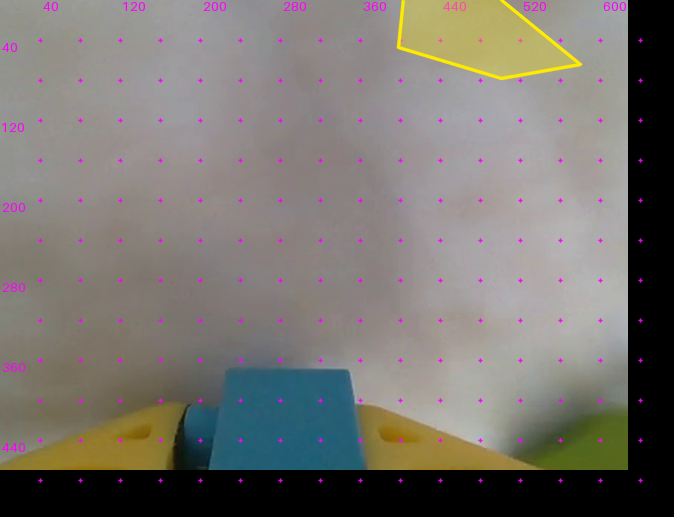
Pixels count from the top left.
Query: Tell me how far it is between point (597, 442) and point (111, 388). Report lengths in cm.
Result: About 9.7 cm, straight-line.
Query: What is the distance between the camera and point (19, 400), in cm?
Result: Roughly 9.1 cm from the viewpoint.
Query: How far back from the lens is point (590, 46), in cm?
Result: Maybe 10.9 cm.
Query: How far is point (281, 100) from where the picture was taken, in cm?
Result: Looks like 9.3 cm.
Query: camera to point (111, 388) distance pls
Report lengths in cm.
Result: Point (111, 388) sits about 9.6 cm away.
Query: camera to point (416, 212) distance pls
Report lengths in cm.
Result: Roughly 10.6 cm from the viewpoint.
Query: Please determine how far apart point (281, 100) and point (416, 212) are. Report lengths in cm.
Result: It's about 3.2 cm.
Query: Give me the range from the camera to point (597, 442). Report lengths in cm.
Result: The depth is 12.3 cm.
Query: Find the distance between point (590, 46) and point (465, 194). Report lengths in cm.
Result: Straight line: 3.5 cm.
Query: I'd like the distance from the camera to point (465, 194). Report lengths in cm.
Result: It's 10.9 cm away.
